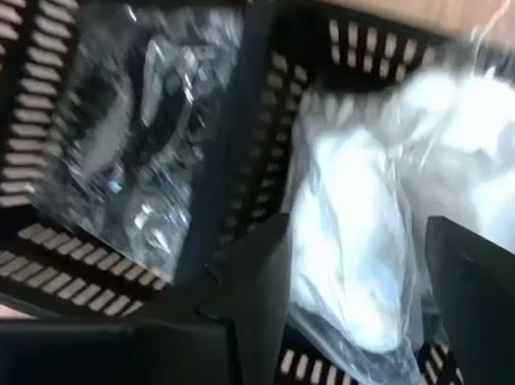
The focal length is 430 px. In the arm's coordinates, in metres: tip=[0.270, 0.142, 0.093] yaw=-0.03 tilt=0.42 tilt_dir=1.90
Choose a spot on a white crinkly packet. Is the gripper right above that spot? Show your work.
White crinkly packet: at (352, 235)
Spot straight below the gripper: (363, 235)
Offset right in the picture ≈ -0.003 m
Offset up in the picture ≈ 0.000 m
Picture right, in the arm's axes = (cos(yaw), sin(yaw)) = (cos(-0.03), sin(-0.03)) = (1.000, -0.030)
Picture up, in the arm's axes = (-sin(yaw), cos(yaw)) = (0.030, 1.000)
Move = offset right · picture right + offset up · picture up = -0.003 · (1.000, -0.030) + 0.000 · (0.030, 1.000) = (-0.003, 0.000) m
New position = tip + move = (0.270, 0.142) + (-0.003, 0.000) = (0.267, 0.142) m
Distance to move = √((-0.003)² + 0.000²) = 0.003 m
Lined up (within 0.02 m)? 0.003 < 0.02, so yes
